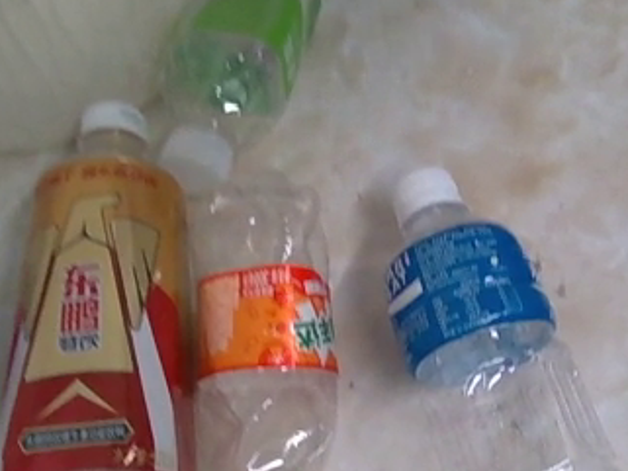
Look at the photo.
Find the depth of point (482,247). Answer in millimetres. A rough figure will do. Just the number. 300
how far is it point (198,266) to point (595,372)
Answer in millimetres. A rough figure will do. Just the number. 181
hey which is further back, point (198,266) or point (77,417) point (198,266)
